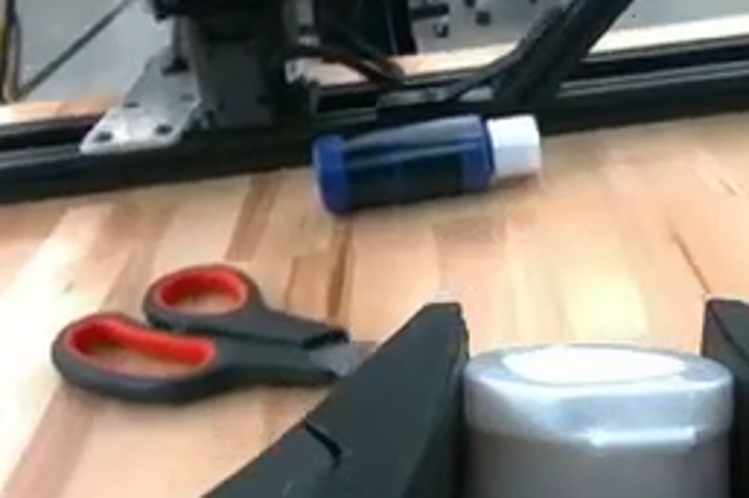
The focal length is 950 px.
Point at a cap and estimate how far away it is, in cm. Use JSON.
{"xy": [598, 429], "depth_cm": 8.1}
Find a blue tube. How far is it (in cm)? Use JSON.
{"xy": [421, 164], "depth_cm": 41.4}
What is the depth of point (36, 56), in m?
3.898
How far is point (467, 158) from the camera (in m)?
0.415
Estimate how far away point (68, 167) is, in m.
0.461
